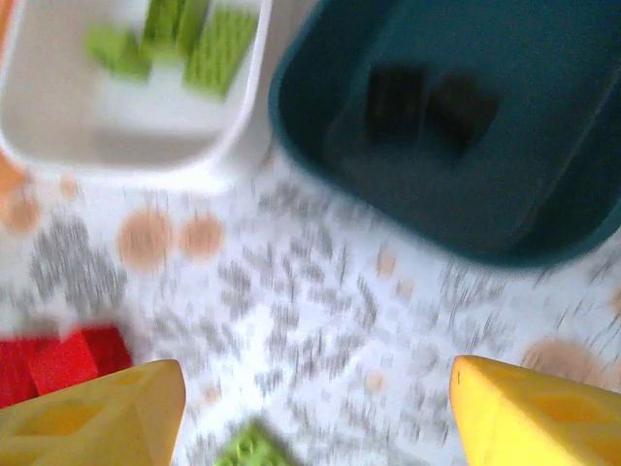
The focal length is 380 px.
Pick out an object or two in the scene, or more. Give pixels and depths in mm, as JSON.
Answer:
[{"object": "teal tray", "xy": [408, 208], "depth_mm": 223}]

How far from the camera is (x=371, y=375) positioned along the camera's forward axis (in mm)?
213

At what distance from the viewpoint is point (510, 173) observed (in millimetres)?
216

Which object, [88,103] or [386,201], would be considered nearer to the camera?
[386,201]

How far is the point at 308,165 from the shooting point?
17.3cm

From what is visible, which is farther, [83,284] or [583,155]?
[83,284]

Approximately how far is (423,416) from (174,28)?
289mm

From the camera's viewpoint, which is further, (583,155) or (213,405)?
(213,405)

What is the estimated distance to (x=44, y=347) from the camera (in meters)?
0.241

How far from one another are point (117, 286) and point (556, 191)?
27.6 cm

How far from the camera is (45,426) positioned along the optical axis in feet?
0.219

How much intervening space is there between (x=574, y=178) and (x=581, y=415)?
170 mm

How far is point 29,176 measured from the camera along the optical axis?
28.5 centimetres

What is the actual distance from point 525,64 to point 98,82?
291mm

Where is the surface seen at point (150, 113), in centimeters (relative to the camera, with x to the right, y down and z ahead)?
(-11.7, -8.6, 27.0)

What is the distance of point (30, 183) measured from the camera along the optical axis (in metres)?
0.283

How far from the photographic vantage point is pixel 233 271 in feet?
0.787

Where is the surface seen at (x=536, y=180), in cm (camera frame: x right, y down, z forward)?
(12.6, -3.0, 21.3)
